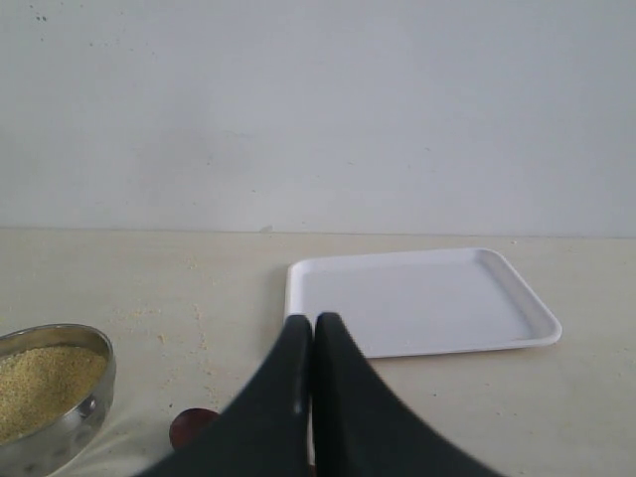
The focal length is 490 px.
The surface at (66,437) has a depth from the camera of 0.332 m.
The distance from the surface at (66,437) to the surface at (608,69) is 0.637 m.
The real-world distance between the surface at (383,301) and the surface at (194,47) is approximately 0.403 m.
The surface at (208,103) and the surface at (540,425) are 0.534 m apart.
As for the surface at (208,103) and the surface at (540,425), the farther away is the surface at (208,103).
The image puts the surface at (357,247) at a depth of 0.668 m.
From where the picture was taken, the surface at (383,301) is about 0.539 m away.
